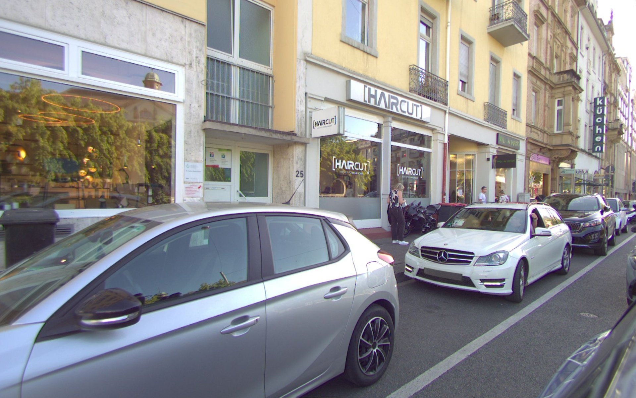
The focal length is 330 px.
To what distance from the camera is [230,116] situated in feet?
24.6

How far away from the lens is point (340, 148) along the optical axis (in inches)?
629

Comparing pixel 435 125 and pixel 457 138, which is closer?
pixel 435 125

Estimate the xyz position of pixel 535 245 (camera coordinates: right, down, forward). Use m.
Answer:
(3.56, 0.78, 5.26)

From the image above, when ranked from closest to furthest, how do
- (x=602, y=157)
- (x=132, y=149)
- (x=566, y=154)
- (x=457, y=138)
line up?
(x=132, y=149), (x=457, y=138), (x=566, y=154), (x=602, y=157)

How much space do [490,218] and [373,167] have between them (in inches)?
175

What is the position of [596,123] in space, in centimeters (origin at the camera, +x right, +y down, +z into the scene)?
(2501, -612, 2905)

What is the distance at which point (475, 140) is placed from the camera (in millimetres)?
15226

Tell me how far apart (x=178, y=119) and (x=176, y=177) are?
103 centimetres

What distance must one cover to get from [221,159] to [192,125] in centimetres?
143

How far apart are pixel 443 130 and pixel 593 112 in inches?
1077

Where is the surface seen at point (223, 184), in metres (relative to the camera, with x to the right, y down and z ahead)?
(-2.04, -0.23, 7.45)

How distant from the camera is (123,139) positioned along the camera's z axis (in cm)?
1015

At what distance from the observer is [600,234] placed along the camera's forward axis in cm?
866

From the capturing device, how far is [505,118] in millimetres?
15827

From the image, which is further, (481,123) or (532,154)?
(532,154)

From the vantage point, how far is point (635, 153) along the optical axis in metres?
52.0

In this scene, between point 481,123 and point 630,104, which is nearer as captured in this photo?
point 481,123

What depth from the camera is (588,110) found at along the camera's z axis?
91.6ft

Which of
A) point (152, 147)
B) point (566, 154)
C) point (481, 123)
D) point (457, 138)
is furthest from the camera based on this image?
point (566, 154)

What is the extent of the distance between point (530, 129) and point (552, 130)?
11.9 ft

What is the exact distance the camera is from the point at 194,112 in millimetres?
6106

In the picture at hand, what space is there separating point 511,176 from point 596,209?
29.9 feet
